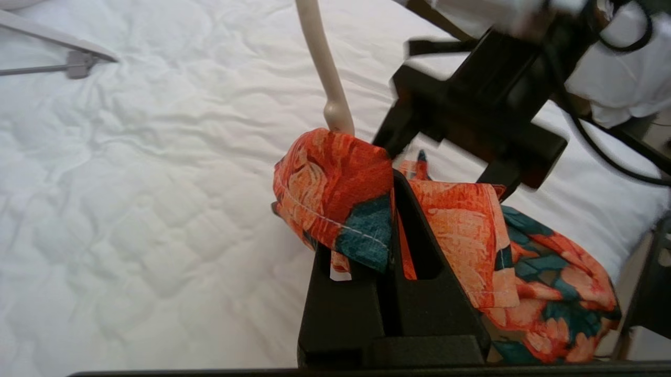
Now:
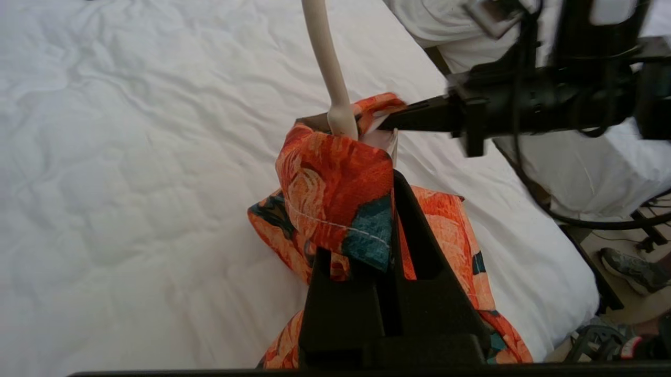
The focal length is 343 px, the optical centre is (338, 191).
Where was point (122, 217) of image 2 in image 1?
[169, 251]
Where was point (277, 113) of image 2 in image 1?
[277, 115]
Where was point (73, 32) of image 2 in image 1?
[81, 109]
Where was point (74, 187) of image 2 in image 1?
[122, 239]
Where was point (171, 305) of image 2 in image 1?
[233, 315]
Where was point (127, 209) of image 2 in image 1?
[170, 244]
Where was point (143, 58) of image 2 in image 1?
[144, 109]
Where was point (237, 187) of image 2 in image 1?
[258, 194]
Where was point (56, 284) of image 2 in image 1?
[134, 324]
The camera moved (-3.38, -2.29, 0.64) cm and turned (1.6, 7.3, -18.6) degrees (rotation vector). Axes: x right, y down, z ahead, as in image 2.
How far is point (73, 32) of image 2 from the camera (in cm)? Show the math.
In image 1: (81, 109)
Lens distortion: small
Corrected for the turn = (81, 109) rotated by (-1.6, -7.3, 18.6) degrees = (53, 18)
Disparity in x = 53 - 73 = -20 px
Pixels from centre = 53 - 338 = -285 px
Depth = (focal length · move right - pixels from centre · move ahead) / disparity = (343 · (-3.38) - (-285) · 0.64) / (-20) = (-1159.34 - (-182.4)) / (-20) = -976.94 / (-20) = 48.8 cm
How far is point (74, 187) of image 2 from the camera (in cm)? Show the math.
In image 1: (122, 239)
Lens distortion: small
Corrected for the turn = (122, 239) rotated by (-1.6, -7.3, 18.6) degrees = (49, 168)
Disparity in x = 49 - 74 = -25 px
Pixels from centre = 49 - 338 = -289 px
Depth = (focal length · move right - pixels from centre · move ahead) / disparity = (343 · (-3.38) - (-289) · 0.64) / (-25) = (-1159.34 - (-184.96)) / (-25) = -974.38 / (-25) = 39.0 cm
